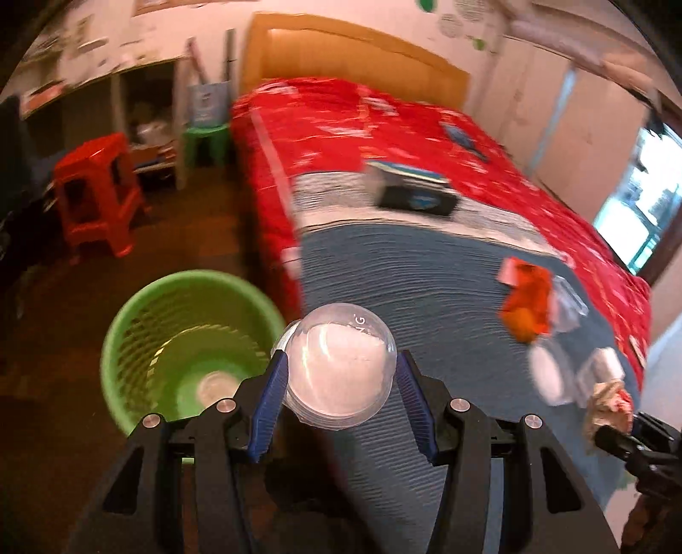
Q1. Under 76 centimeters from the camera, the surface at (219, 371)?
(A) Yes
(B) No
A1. (A) Yes

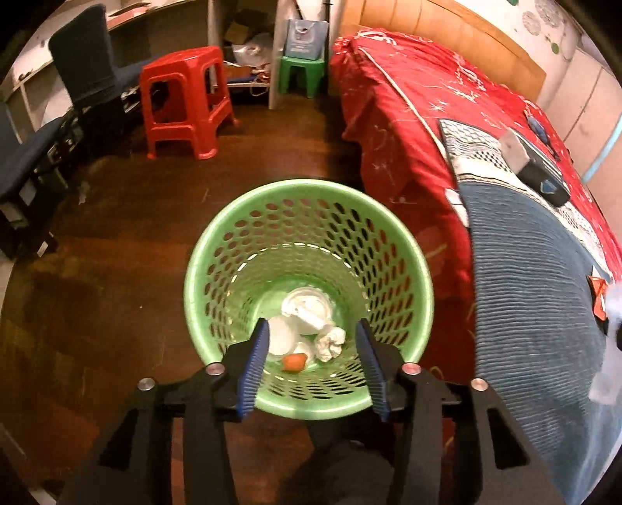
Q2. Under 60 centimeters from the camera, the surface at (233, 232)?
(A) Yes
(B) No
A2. (A) Yes

